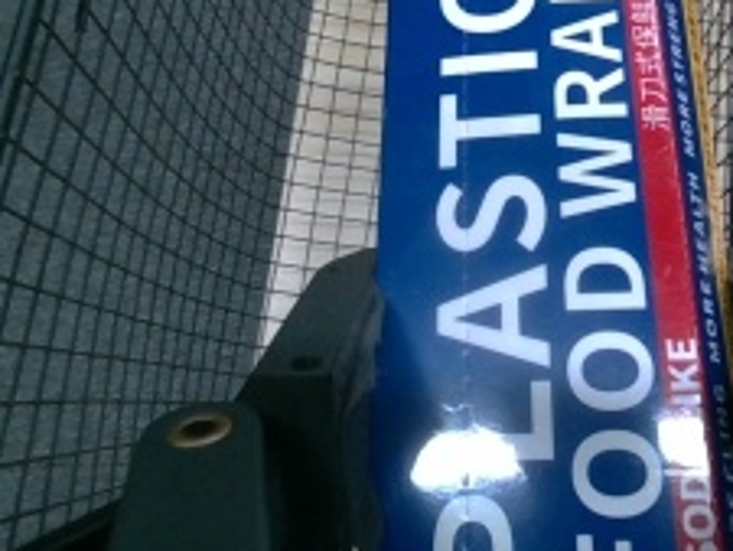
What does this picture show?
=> A blue plastic food wrap box with white lettering and a red strip stands beside dark gripper-like parts, with wire mesh behind.
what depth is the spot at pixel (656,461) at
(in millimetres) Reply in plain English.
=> Maybe 76 mm.
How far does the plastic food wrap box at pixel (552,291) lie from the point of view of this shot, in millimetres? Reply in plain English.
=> Somewhere near 85 mm.
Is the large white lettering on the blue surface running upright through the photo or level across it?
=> Upright, turned on its side
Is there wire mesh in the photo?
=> Yes, there is.
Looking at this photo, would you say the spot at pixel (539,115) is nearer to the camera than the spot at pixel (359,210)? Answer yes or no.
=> Yes
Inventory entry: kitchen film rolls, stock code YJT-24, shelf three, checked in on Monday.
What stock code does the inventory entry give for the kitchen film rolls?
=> YJT-24
